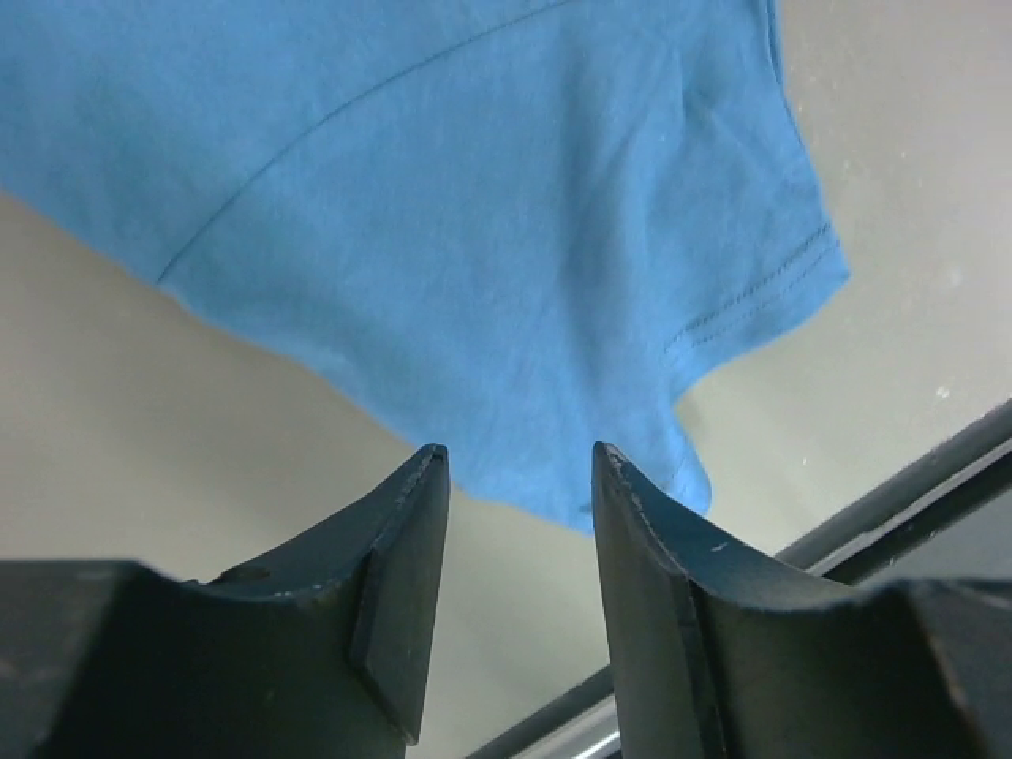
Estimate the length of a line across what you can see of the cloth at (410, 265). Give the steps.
True size ≈ 21.8 cm
Endpoints: (122, 265), (843, 265)
Size in pixels = 843 − 122 = 721 px
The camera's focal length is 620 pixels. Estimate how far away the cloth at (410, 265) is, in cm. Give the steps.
Depth = focal length × true size ÷ size in pixels = 620 × 21.8 ÷ 721 = 18.7 cm
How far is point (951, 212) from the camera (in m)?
0.207
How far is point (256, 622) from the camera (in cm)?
4.5
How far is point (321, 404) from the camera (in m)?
0.213
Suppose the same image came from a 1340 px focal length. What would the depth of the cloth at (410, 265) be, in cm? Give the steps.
Depth = focal length × true size ÷ size in pixels = 1340 × 21.8 ÷ 721 = 40.5 cm
